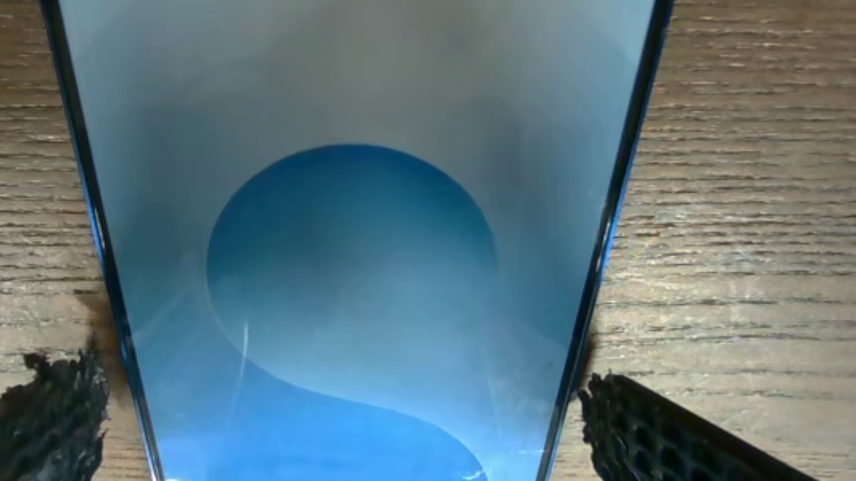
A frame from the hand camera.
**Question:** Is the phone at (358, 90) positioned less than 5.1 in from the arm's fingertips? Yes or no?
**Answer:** Yes

